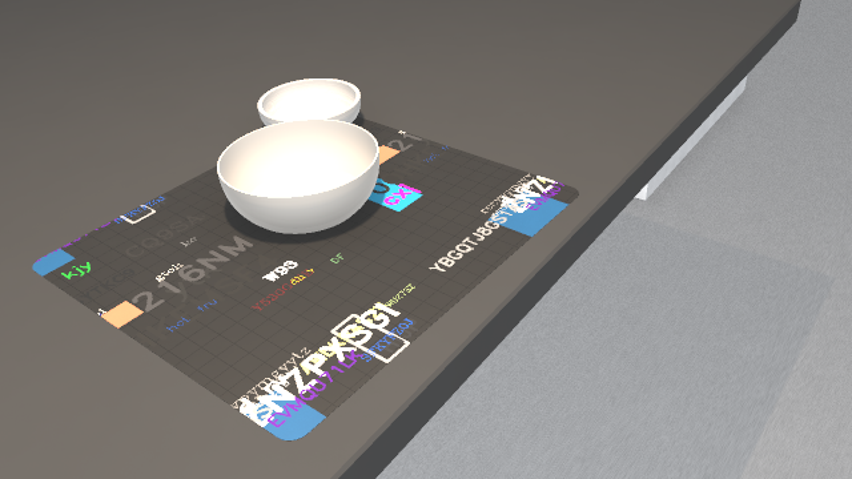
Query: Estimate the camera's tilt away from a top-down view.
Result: 55 degrees
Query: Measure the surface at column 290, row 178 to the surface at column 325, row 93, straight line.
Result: 129 mm
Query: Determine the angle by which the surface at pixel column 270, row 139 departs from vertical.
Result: 6 degrees
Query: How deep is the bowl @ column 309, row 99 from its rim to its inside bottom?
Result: 24 mm
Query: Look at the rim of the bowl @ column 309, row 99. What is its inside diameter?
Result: 78 mm
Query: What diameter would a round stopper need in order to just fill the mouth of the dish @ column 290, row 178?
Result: 109 mm
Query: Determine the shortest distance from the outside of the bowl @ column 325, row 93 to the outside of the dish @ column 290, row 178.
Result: 21 mm
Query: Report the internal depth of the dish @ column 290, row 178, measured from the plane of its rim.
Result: 35 mm
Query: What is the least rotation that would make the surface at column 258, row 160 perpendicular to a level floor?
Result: 22 degrees
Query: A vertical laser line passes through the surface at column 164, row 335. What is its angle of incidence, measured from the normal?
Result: 0 degrees
